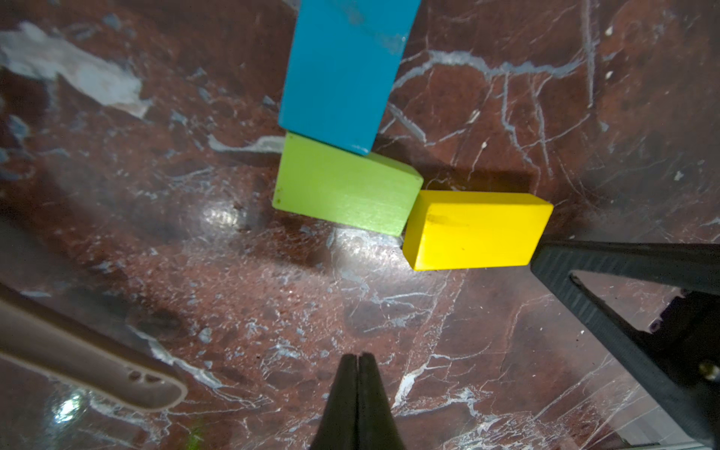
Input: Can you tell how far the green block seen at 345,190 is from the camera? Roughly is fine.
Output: 0.09 m
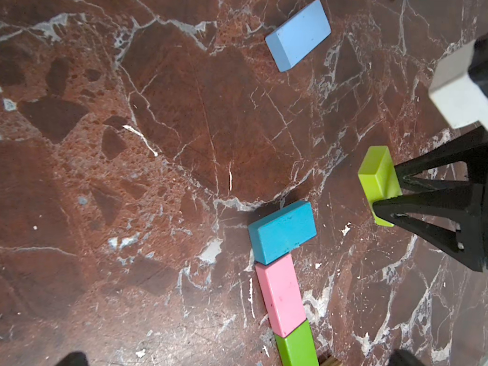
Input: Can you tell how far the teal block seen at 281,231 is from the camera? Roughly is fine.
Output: 0.25 m
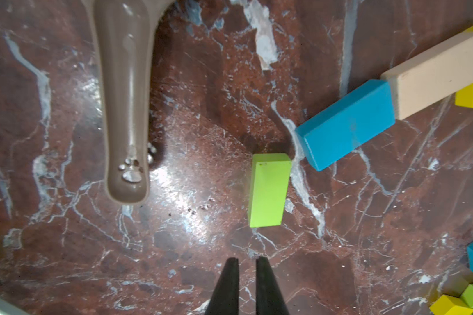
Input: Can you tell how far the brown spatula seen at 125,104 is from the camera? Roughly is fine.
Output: 0.09 m
